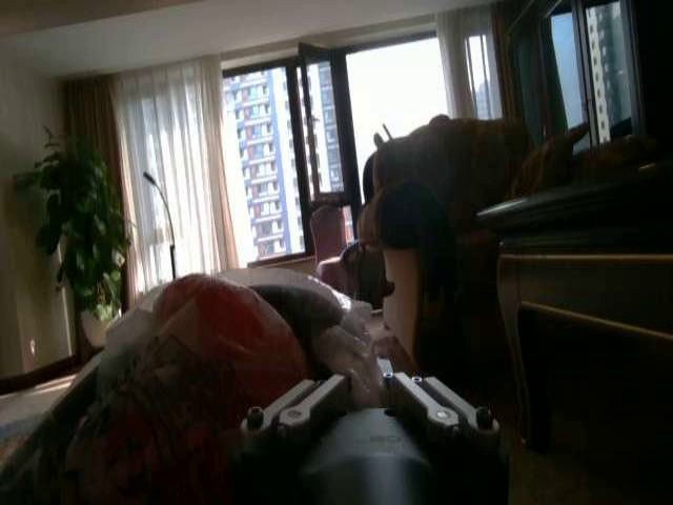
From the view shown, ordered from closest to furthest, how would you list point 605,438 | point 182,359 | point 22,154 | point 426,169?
point 182,359 → point 605,438 → point 426,169 → point 22,154

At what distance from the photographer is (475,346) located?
1.277 metres

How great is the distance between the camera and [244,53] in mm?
3769

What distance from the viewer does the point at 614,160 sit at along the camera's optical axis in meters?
1.285

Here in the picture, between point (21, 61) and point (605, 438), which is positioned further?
point (21, 61)

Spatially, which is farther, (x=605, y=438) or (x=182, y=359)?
(x=605, y=438)

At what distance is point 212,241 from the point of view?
373.6 centimetres

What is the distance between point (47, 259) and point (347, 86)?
128.50 inches

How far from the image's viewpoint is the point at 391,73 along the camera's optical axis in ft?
13.073

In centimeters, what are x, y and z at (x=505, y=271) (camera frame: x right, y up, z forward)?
(44.0, -2.4, 90.3)

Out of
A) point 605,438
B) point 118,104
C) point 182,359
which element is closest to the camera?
point 182,359

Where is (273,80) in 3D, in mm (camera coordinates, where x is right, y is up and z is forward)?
(-766, 1571, 3983)

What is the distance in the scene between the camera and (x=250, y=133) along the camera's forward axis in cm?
396.7

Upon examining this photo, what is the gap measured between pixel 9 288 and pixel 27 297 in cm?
13.5

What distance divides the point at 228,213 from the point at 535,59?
130.13 inches

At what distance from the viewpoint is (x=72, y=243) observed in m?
2.909

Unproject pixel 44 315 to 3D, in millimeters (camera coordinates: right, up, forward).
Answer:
(-2617, -368, 3012)

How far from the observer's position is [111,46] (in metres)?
3.150

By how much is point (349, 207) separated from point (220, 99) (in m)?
1.683

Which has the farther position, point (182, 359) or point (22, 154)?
point (22, 154)

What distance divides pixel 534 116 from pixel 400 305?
280.2cm

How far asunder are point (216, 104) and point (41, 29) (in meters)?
1.444

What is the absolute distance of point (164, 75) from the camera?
12.304 ft
